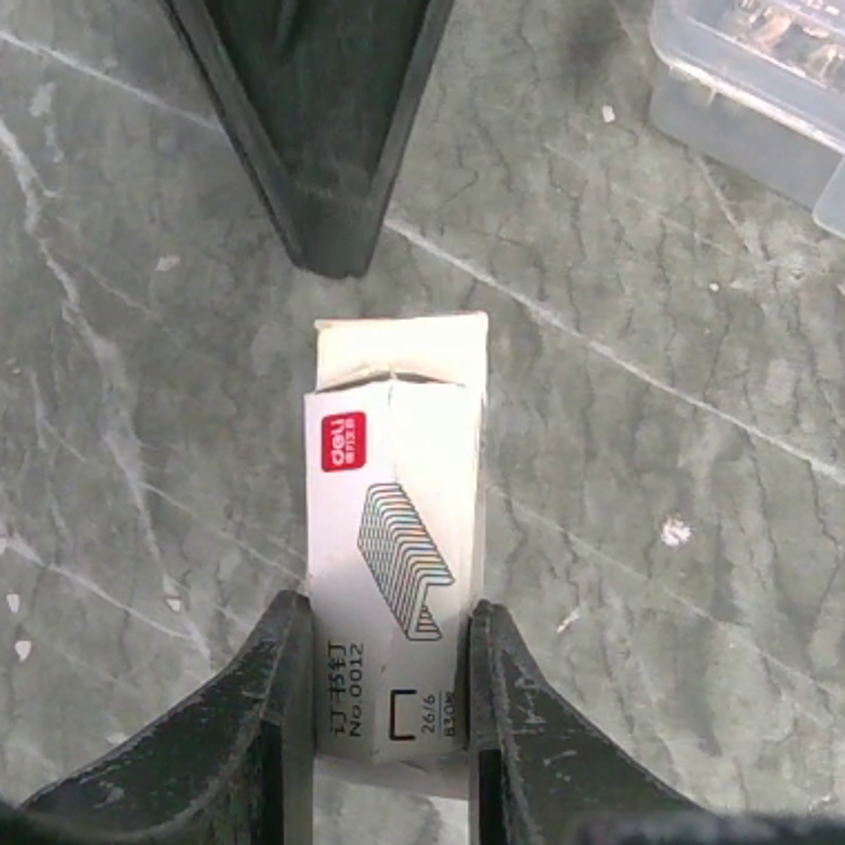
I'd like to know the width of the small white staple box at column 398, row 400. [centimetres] About 2.5 cm, judging by the image.
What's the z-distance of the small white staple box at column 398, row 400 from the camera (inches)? The small white staple box at column 398, row 400 sits about 5.4 in away.
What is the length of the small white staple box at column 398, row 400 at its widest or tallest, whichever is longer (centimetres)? About 7.0 cm.
